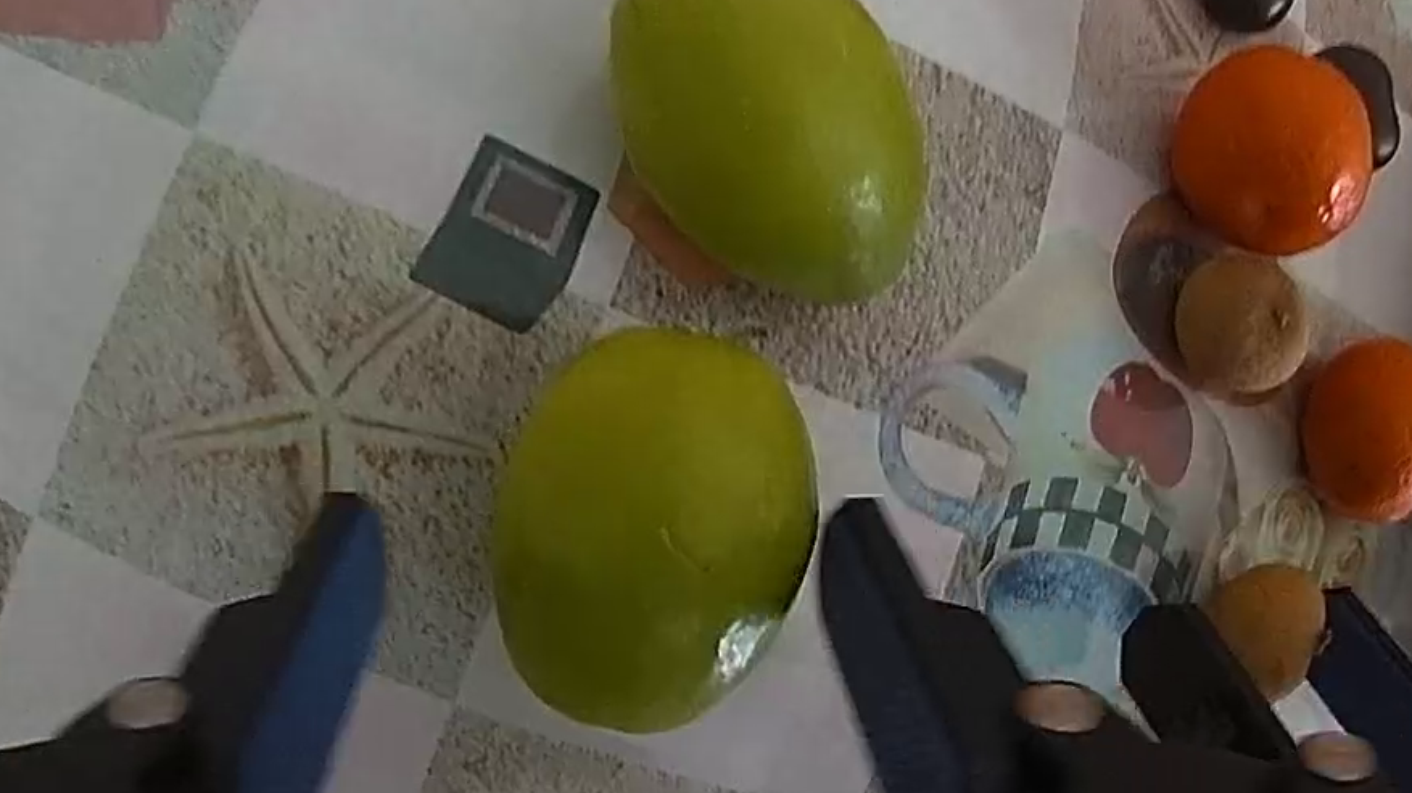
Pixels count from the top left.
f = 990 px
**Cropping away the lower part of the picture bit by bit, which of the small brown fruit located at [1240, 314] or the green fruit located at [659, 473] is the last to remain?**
the small brown fruit

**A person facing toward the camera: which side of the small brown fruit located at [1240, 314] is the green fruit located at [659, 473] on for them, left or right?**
right

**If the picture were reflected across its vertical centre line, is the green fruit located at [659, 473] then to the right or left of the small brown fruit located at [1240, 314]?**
right

